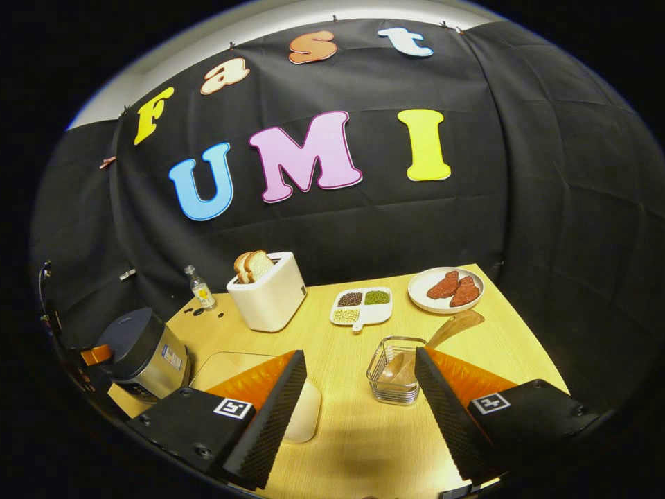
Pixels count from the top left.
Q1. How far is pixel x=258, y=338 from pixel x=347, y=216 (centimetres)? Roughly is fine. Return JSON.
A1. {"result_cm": 53}

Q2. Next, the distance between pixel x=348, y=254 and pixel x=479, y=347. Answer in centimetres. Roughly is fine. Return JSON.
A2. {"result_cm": 58}

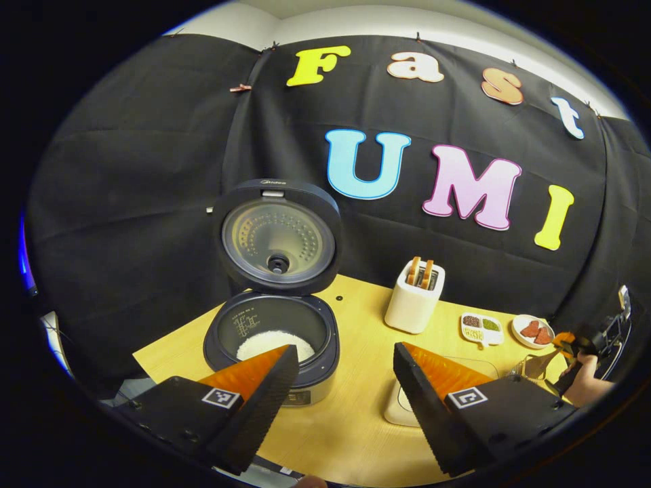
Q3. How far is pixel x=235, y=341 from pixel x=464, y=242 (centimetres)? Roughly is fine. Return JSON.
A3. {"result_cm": 81}

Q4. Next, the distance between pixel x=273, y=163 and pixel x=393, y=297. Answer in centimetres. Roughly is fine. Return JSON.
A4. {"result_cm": 81}

